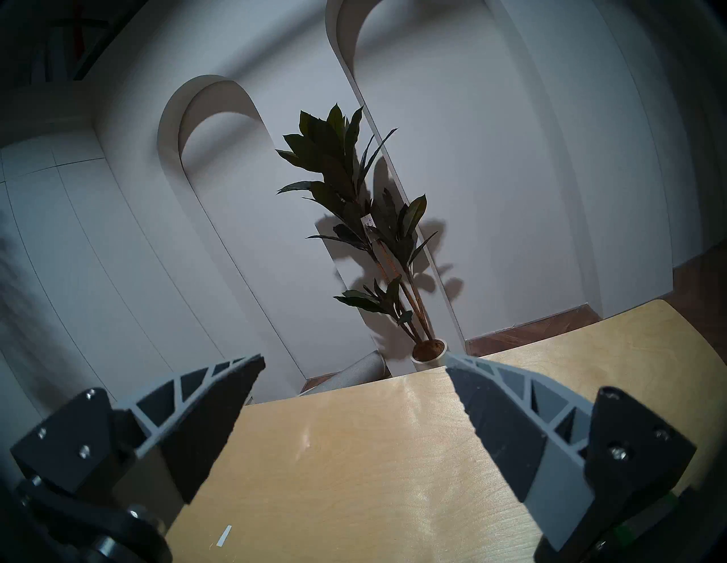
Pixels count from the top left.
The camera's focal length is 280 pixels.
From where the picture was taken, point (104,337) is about 1.35 meters away.
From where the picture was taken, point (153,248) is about 1.83 meters away.
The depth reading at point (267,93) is 1.31 meters.
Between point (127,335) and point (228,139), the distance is 1.35 meters.
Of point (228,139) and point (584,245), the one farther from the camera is point (228,139).
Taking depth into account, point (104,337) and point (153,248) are 0.74 meters apart.
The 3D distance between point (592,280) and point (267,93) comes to 1.98 meters.
